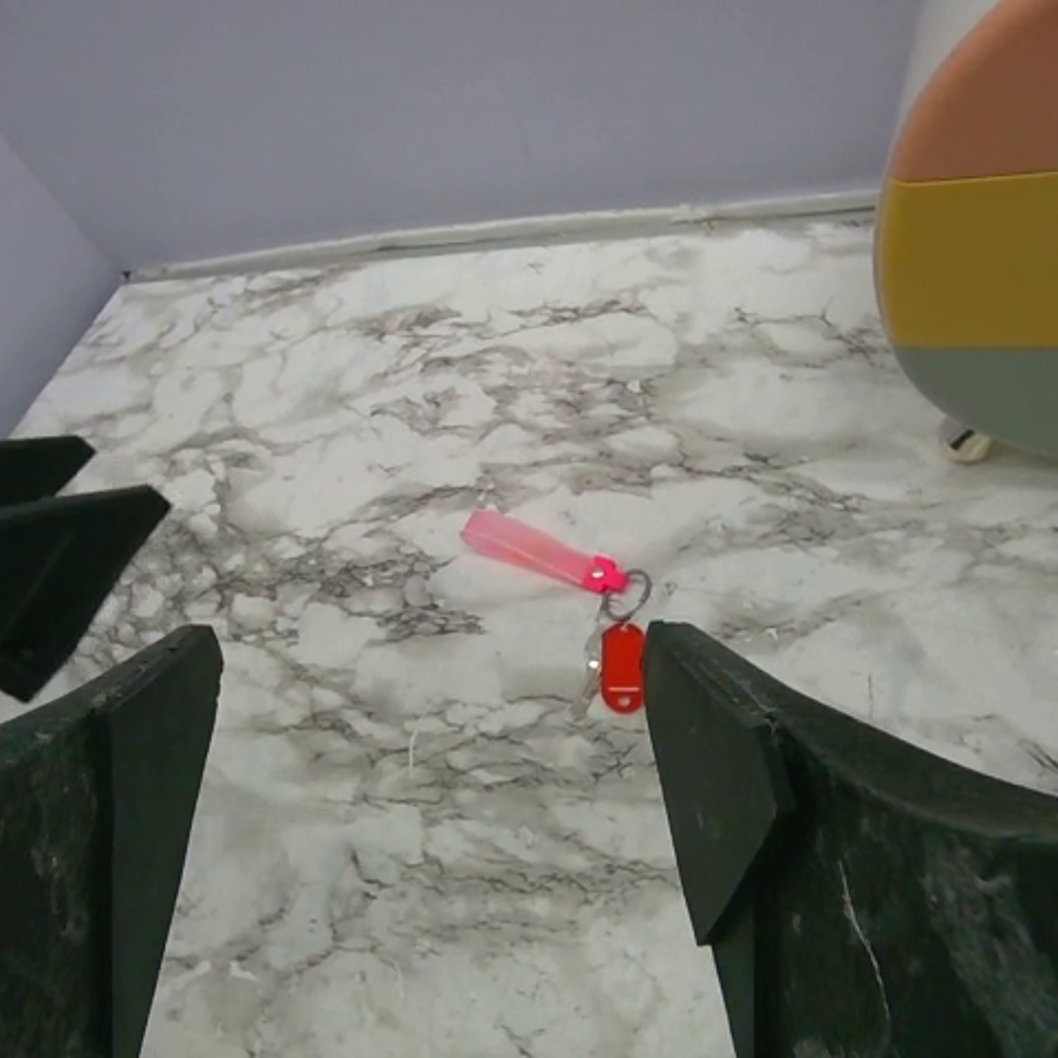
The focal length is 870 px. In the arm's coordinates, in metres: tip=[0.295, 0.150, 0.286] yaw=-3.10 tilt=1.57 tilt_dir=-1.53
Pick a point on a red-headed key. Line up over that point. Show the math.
Red-headed key: at (620, 677)
Where the gripper would land: (698, 976)
Offset right in the image ≈ -0.013 m
Offset up in the image ≈ 0.137 m
Image right, in the arm's axes = (cos(yaw), sin(yaw)) = (cos(-3.10), sin(-3.10)) = (-0.999, -0.042)
Image up, in the arm's axes = (-sin(yaw), cos(yaw)) = (0.042, -0.999)
Move = offset right · image right + offset up · image up = -0.013 · (-0.999, -0.042) + 0.137 · (0.042, -0.999) = (0.019, -0.136) m
Target = tip + move = (0.295, 0.150) + (0.019, -0.136) = (0.314, 0.014) m
Length of the move = √(0.019² + (-0.136)²) = 0.137 m
Lined up before the move (within 0.02 m)? 0.137 ≥ 0.02, so no
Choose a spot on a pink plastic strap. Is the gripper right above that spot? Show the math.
Pink plastic strap: at (501, 538)
Where the gripper would land: (698, 976)
Offset right in the image ≈ -0.066 m
Offset up in the image ≈ 0.230 m
Image right, in the arm's axes = (cos(yaw), sin(yaw)) = (cos(-3.10), sin(-3.10)) = (-0.999, -0.042)
Image up, in the arm's axes = (-sin(yaw), cos(yaw)) = (0.042, -0.999)
Move = offset right · image right + offset up · image up = -0.066 · (-0.999, -0.042) + 0.230 · (0.042, -0.999) = (0.076, -0.227) m
Target = tip + move = (0.295, 0.150) + (0.076, -0.227) = (0.371, -0.077) m
Length of the move = √(0.076² + (-0.227)²) = 0.239 m
Lined up (within 0.02 m)? 0.239 ≥ 0.02, so no
